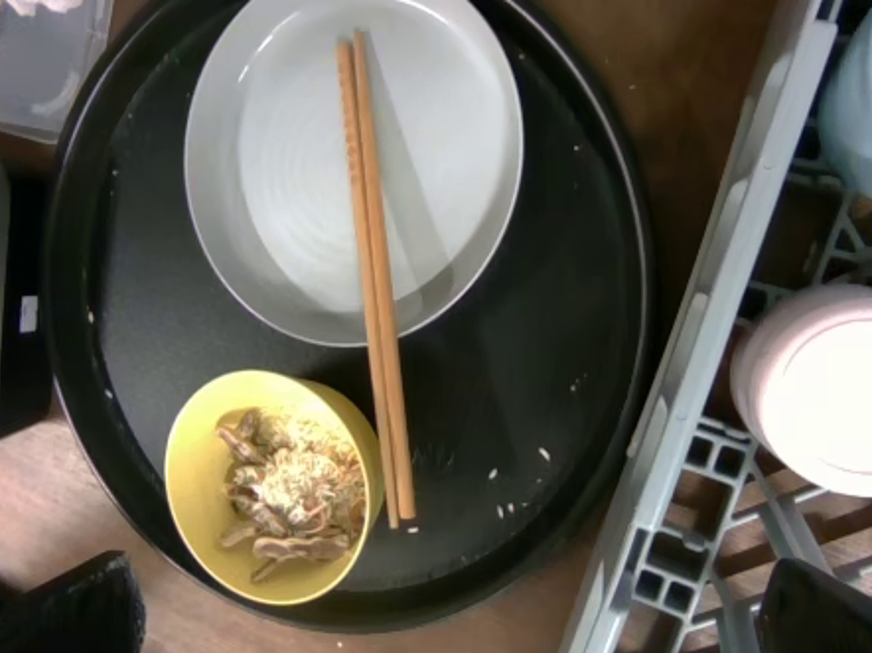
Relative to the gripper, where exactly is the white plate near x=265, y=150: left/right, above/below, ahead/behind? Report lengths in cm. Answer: 9.9 cm to the left / 2.7 cm up / 29.2 cm forward
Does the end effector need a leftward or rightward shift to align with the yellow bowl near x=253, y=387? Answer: Left
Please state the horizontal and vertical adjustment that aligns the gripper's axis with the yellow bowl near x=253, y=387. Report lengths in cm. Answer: 10.0 cm to the left / 8.3 cm down
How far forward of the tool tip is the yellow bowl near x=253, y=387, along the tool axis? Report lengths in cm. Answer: 22.3 cm
